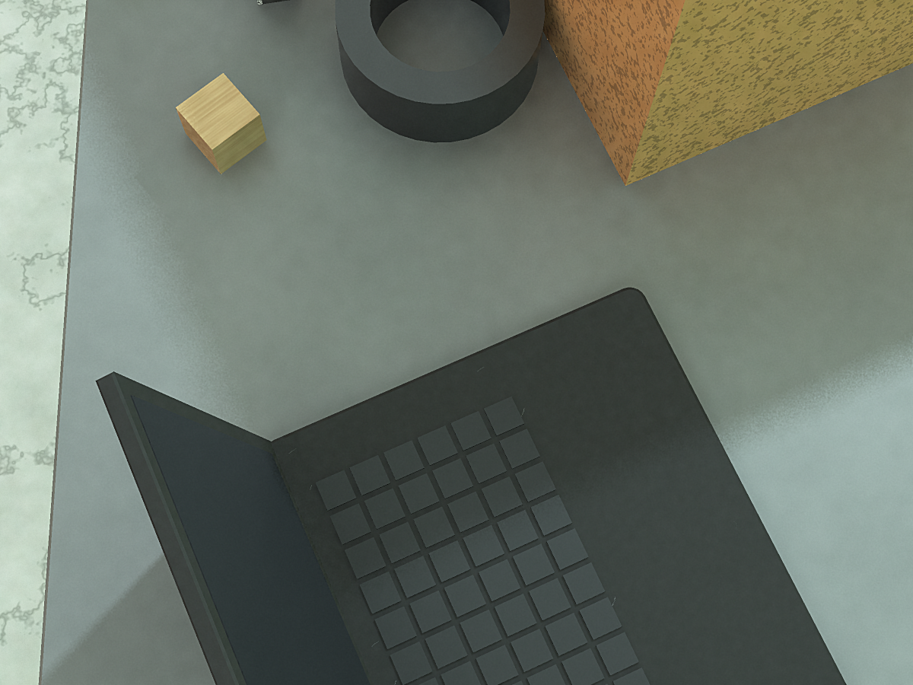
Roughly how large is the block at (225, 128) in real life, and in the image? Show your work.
Real size ≈ 4.3 cm
Edge pixels: (198, 91), (245, 154)
Apparent size = √((245 − 198)² + (154 − 91)²) = 79 px
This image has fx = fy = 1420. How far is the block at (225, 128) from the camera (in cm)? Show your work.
Distance = focal length × real size ÷ apparent size = 1420 × 4.3 ÷ 79 = 77.3 cm
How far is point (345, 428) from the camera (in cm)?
73.6
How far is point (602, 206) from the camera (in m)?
0.787
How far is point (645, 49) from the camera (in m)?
0.671
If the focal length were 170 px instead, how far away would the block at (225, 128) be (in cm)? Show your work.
Distance = focal length × real size ÷ apparent size = 170 × 4.3 ÷ 79 = 9.3 cm
